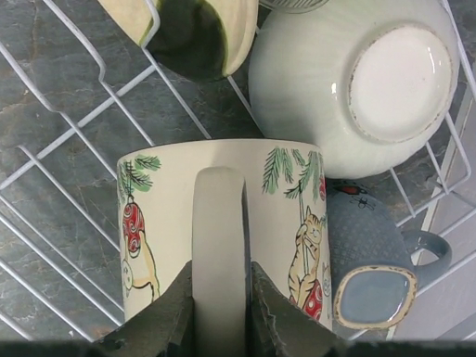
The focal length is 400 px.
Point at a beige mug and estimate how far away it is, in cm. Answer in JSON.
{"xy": [223, 198], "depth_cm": 11.8}
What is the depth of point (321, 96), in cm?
19.2
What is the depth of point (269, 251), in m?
0.155
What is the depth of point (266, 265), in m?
0.154
